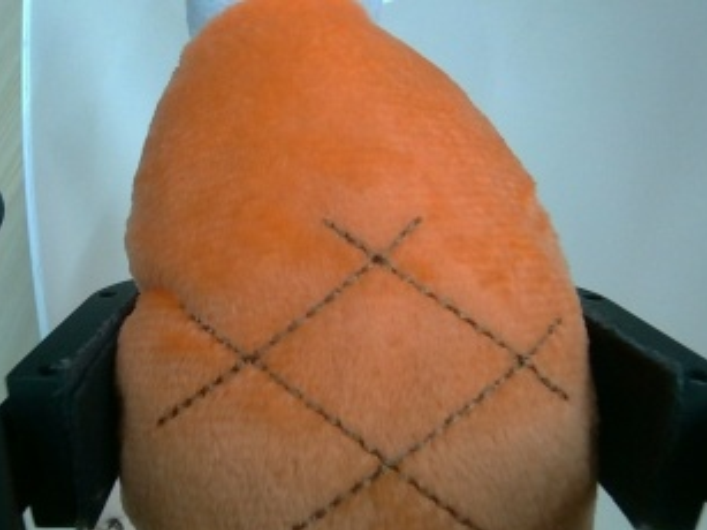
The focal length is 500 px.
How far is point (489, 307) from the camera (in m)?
0.066
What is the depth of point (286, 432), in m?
0.062
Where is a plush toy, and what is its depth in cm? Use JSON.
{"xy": [339, 173], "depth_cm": 6.8}
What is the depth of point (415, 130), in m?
0.071
